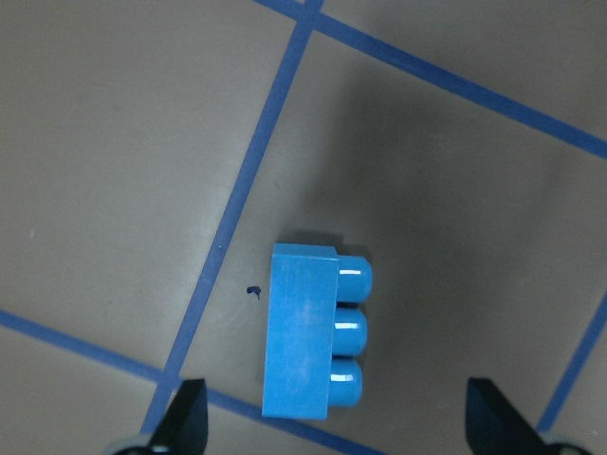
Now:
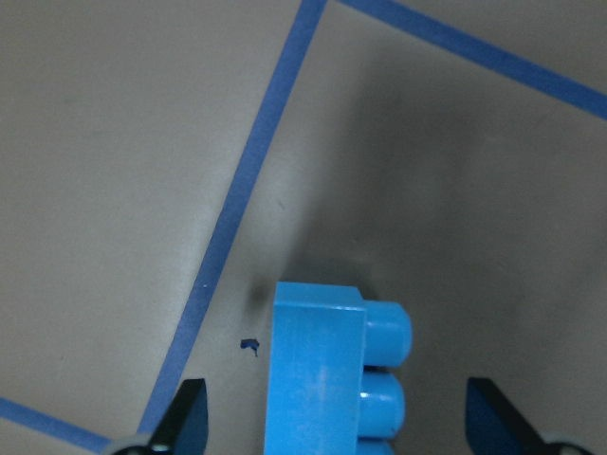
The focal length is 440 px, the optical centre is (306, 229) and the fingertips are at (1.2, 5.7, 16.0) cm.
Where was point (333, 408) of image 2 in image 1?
[315, 330]
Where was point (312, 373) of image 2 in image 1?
[299, 305]
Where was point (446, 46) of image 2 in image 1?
[400, 67]
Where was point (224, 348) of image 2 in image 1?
[234, 293]
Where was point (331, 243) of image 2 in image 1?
[315, 213]
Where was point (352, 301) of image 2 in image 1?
[329, 255]
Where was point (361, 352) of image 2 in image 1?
[335, 289]
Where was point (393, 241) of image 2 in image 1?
[361, 212]
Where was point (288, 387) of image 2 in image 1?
[283, 316]
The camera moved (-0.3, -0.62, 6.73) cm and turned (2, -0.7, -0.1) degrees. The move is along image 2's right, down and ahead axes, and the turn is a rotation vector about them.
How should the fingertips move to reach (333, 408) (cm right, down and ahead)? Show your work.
Same point in image 1: (315, 330)
Lens distortion: small
Without the rotation = (315, 330) rotated by (-2, 0.7, 0.1) degrees = (320, 346)
Parallax in y = 346 - 408 = -62 px
Pixels from centre = 346 - 229 = 117 px
Depth = (focal length * move down - pixels from centre * move ahead) / parallax = (440 * (-0.62) - 117 * 6.73) / (-62) = (-272.8 - 787.41) / (-62) = -1060.21 / (-62) = 17.1 cm
Right of the camera = (x - centre x) * depth / focal length = (333 - 306) * 17.1 / 440 = 1.0 cm
Down from the camera = (y - centre y) * depth / focal length = (408 - 229) * 17.1 / 440 = 7.0 cm
From the fingertips = (right, down, depth) - fingertips = (1.0, 7.0, 17.1) - (1.2, 5.7, 16.0) = (-0.2, 1.3, 1.1) cm
If I closed now, would that point be between the fingertips? maybe
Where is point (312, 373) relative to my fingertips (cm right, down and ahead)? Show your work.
Same point in image 1: (299, 305)
Lens distortion: small
Without the rotation = (299, 305) rotated by (-2, 0.7, 0.1) degrees = (304, 321)
Parallax in y = 321 - 373 = -52 px
Pixels from centre = 321 - 229 = 92 px
Depth = (focal length * move down - pixels from centre * move ahead) / parallax = (440 * (-0.62) - 92 * 6.73) / (-52) = (-272.8 - 619.16) / (-52) = -891.96 / (-52) = 17.2 cm
Right of the camera = (x - centre x) * depth / focal length = (312 - 306) * 17.2 / 440 = 0.2 cm
Down from the camera = (y - centre y) * depth / focal length = (373 - 229) * 17.2 / 440 = 5.6 cm
From the fingertips = (right, down, depth) - fingertips = (0.2, 5.6, 17.2) - (1.2, 5.7, 16.0) = (-1.0, -0.1, 1.2) cm
If I closed now, would that point be between the fingertips? maybe
